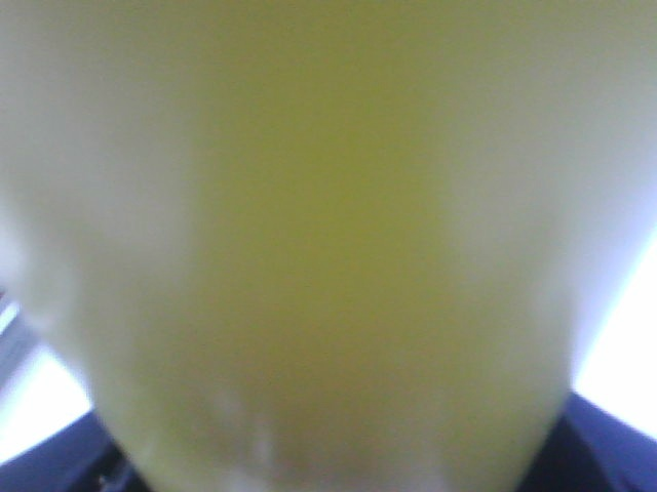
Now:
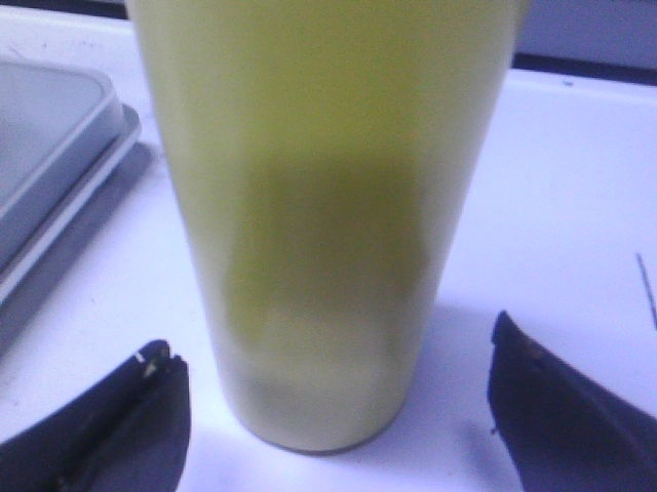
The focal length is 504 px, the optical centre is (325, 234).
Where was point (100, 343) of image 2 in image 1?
out of view
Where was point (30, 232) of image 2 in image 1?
out of view
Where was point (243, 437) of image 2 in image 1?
out of view
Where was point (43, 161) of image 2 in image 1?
out of view
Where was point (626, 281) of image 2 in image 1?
out of view
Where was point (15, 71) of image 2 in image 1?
out of view
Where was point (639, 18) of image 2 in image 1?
out of view
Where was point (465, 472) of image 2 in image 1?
out of view
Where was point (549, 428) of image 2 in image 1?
on the gripper
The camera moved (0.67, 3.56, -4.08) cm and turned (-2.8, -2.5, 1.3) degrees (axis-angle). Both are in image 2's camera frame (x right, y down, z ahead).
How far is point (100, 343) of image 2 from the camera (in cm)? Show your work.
Match in image 1: out of view, so can't triangulate
Depth ≈ 17.0 cm
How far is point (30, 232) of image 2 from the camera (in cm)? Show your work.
Match in image 1: out of view, so can't triangulate
Depth ≈ 17.3 cm
